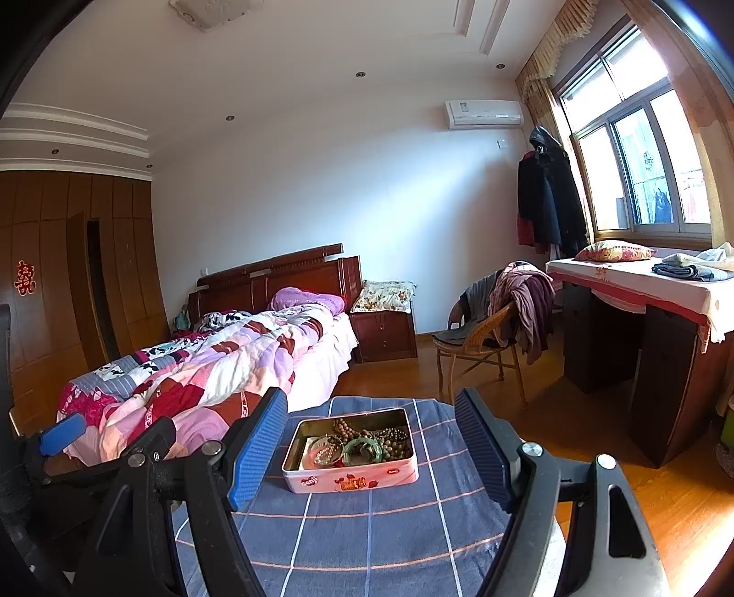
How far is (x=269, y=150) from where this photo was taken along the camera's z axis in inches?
97.42

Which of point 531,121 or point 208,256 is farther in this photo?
point 208,256

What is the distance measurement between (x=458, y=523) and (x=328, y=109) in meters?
3.18

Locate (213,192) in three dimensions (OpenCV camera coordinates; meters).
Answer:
(-1.800, -1.421, 2.645)

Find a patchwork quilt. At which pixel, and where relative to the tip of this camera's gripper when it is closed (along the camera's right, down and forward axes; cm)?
[206, 363], offset (-73.2, 17.2, 96.7)

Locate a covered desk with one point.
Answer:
[642,321]

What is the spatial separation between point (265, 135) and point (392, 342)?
2.54 meters

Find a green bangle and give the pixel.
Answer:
(362, 450)

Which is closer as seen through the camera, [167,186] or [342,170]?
[342,170]

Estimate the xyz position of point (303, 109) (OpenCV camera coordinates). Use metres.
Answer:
(-0.707, -2.171, 2.329)

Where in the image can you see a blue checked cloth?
[367,532]

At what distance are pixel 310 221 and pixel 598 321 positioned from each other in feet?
8.16

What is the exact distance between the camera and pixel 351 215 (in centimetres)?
252.1

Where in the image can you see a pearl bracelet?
(323, 453)

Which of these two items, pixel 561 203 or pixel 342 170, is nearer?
pixel 561 203

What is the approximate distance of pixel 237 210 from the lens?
265.1 cm

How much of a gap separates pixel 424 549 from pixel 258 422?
274mm

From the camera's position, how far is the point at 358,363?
2.42 meters

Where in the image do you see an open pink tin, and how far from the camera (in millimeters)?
[353,477], 348 millimeters

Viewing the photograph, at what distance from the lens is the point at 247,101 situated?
2035 millimetres

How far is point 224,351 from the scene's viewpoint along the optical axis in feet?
4.32

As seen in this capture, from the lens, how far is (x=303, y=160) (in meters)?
2.46

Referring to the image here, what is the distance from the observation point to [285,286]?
8.285 ft
